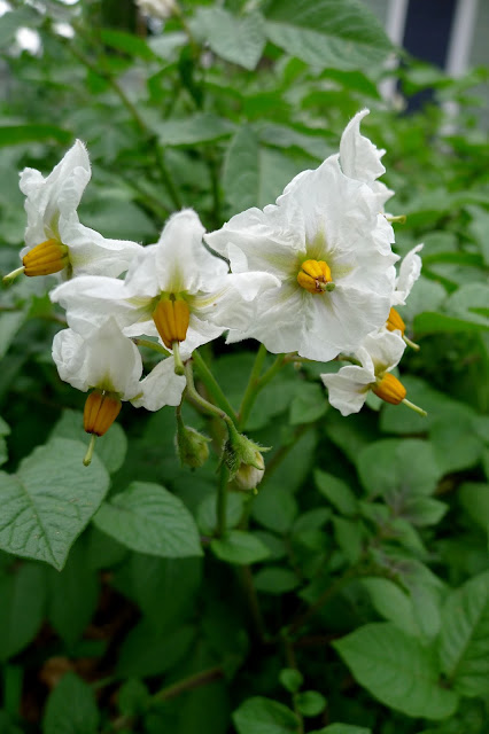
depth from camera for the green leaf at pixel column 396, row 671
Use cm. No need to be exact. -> about 18 centimeters
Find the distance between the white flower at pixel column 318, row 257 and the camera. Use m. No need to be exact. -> about 0.14 meters
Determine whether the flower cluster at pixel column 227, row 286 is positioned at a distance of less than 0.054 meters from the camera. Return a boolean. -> false
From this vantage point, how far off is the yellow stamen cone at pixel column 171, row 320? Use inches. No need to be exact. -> about 5 inches
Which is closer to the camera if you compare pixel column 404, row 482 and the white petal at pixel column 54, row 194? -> the white petal at pixel column 54, row 194
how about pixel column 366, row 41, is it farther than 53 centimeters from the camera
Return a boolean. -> false
